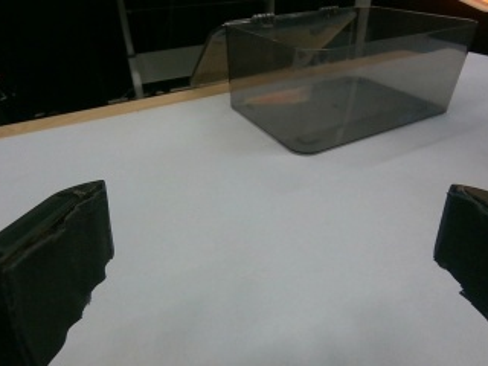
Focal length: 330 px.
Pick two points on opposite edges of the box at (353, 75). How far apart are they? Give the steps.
True size: about 26.0 cm
Opposite edges: (230, 92), (464, 60)
Size in pixels = sqrt((464 - 230)^2 + (92 - 60)^2) = 236 px
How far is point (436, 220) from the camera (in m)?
0.243
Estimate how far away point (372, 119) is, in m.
0.336
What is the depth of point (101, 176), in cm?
30.5
